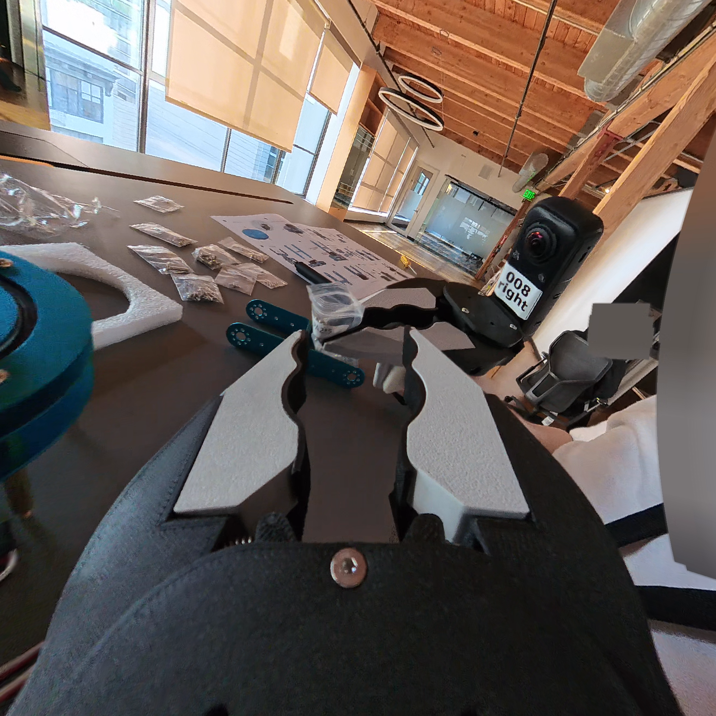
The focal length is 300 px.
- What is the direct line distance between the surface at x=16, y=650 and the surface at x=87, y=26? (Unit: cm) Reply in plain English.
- The real-world distance between the surface at x=16, y=650 and the surface at x=87, y=26 is approximately 437.2 centimeters.
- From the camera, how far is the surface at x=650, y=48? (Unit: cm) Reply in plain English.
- The surface at x=650, y=48 has a depth from the camera of 203.9 centimeters.
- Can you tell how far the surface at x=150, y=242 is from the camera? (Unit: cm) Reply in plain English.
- The surface at x=150, y=242 is at a depth of 35.2 centimeters.
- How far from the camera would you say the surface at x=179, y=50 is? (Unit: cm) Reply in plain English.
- The surface at x=179, y=50 lies at roughly 297.4 centimeters from the camera.
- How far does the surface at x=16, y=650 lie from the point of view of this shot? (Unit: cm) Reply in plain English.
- The surface at x=16, y=650 is at a depth of 9.7 centimeters.
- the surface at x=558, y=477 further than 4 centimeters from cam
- Yes.
